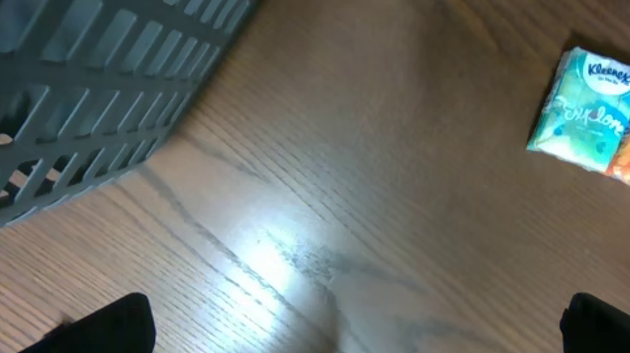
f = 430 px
Prompt: Planning a pinch grasp on the teal packet @ (599,85): how wide is it? Answer in inches. Leave out the unit.
Response: 2.1

Prompt: The teal packet @ (599,85) and the grey basket @ (88,21): distance? Answer in inches. Leave out the unit.
Response: 11.5

